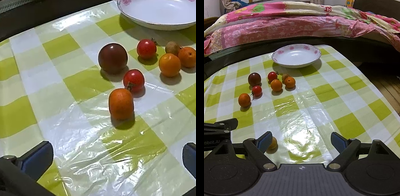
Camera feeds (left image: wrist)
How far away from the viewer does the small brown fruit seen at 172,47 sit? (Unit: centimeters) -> 31.2
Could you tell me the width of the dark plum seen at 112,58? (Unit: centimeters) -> 4.3
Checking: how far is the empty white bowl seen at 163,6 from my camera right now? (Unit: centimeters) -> 42.4
